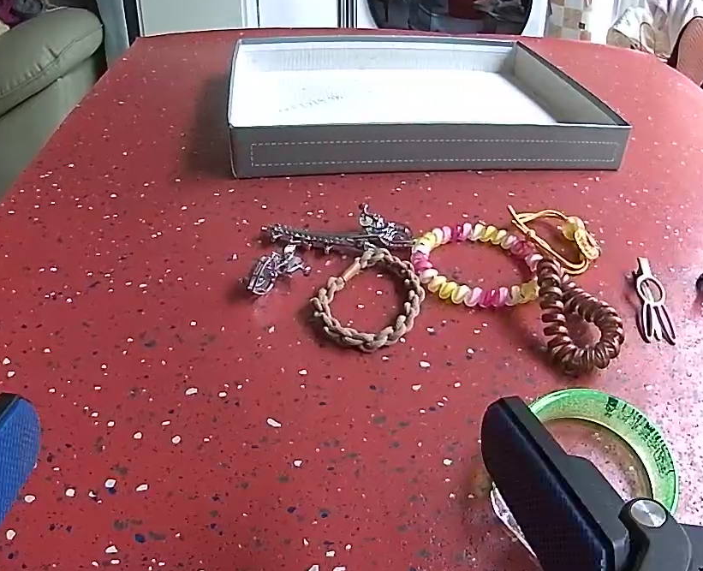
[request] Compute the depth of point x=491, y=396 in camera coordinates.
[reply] 20.7 cm.
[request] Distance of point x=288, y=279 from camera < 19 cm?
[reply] No.
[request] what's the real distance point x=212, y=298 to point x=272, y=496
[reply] 10.5 cm.
